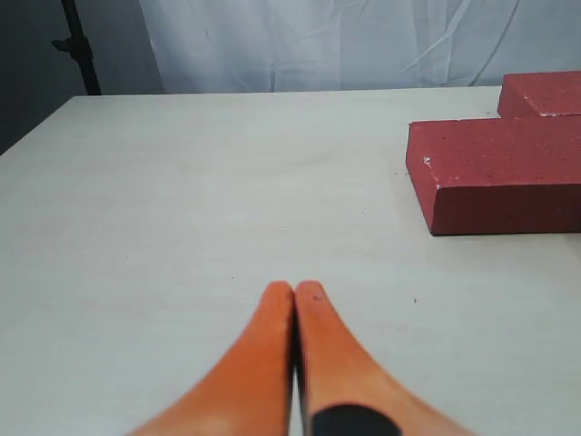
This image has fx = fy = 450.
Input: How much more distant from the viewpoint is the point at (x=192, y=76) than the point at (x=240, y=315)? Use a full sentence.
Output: The front-to-back separation from the point at (x=240, y=315) back to the point at (x=192, y=76) is 39.1 cm.
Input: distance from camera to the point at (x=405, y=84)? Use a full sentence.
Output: The z-distance from the camera to the point at (x=405, y=84) is 68.9 cm.
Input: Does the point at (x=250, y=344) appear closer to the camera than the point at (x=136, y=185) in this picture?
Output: yes
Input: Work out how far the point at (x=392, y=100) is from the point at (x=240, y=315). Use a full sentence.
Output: The actual distance between the point at (x=392, y=100) and the point at (x=240, y=315) is close to 41.4 cm.
